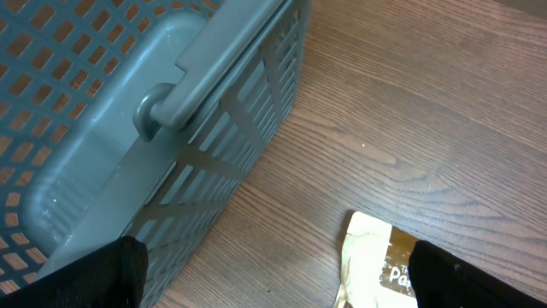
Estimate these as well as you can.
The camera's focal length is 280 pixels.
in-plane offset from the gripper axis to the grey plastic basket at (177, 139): 1.6 inches to the left, 1.0 inches up
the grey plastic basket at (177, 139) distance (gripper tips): 2.4 inches
